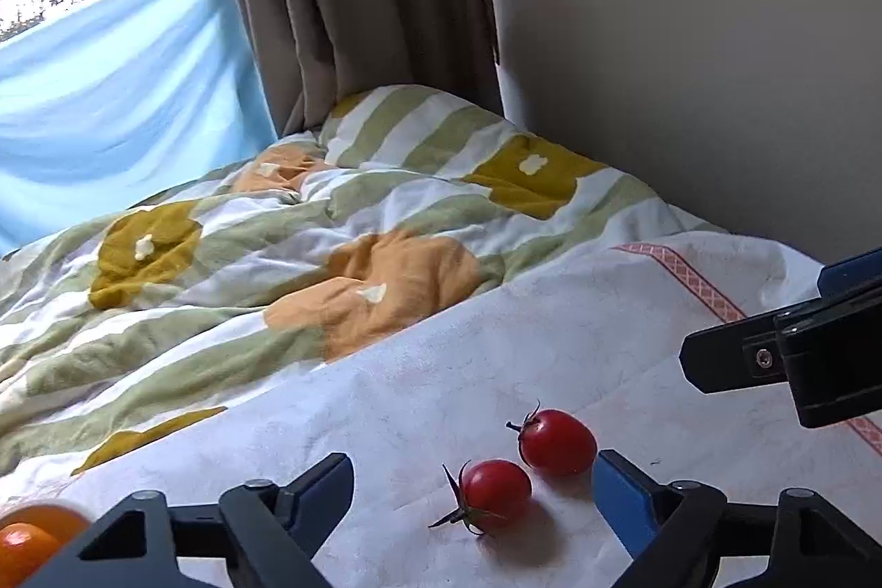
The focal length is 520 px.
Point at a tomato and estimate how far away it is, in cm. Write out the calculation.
Position in the image: (556, 444)
Opposite edges: (538, 409), (571, 474)
Apparent size = sqrt((571 - 538)**2 + (474 - 409)**2) = 73 px
Real size ~ 3.5 cm
Distance from the camera = focal length * real size / apparent size = 520 * 3.5 / 73 = 24.9 cm
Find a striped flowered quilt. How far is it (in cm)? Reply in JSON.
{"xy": [127, 328], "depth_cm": 65.0}
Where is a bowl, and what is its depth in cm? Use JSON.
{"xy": [65, 519], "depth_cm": 20.3}
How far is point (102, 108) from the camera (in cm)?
100.0
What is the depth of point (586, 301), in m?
0.338
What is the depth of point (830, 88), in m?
0.550
